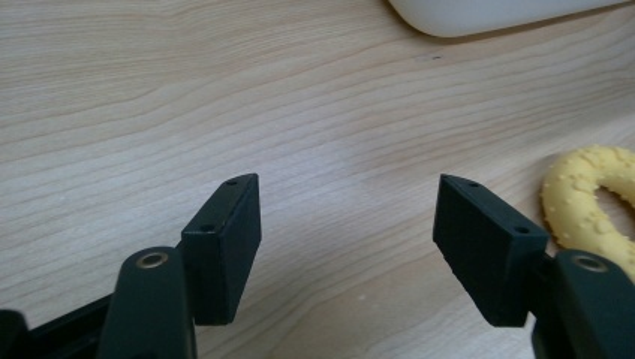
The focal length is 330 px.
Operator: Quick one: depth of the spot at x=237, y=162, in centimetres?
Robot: 14.5 cm.
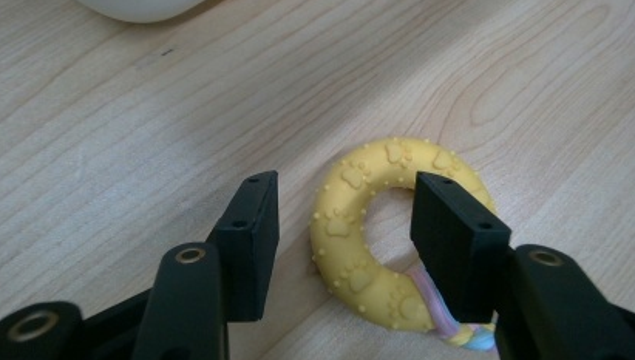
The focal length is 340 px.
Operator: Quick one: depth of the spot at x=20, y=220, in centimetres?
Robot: 12.0 cm.
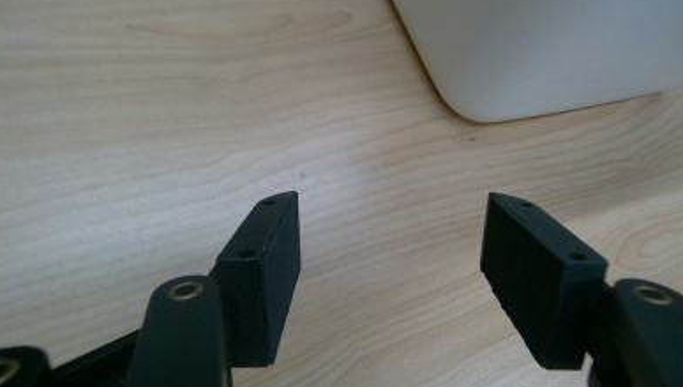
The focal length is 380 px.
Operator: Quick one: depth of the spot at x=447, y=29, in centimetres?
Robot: 22.7 cm.
